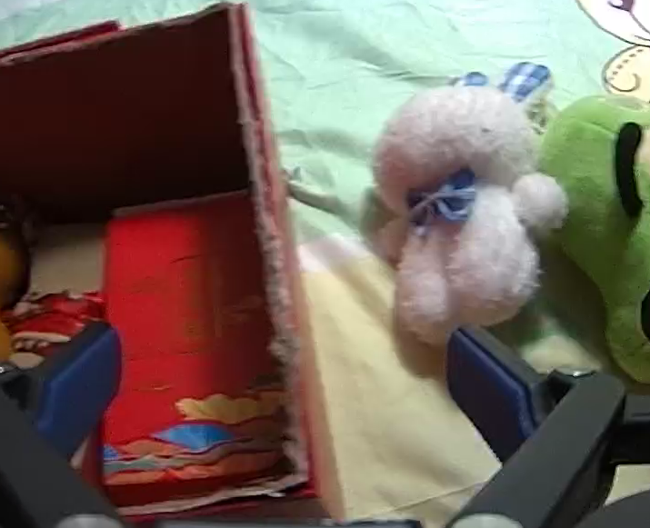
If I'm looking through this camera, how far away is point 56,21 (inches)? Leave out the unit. 18.7
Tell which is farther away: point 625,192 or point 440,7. point 440,7
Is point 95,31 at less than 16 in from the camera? yes
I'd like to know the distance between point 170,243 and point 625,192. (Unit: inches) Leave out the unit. 7.8
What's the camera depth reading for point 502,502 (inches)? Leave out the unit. 2.8
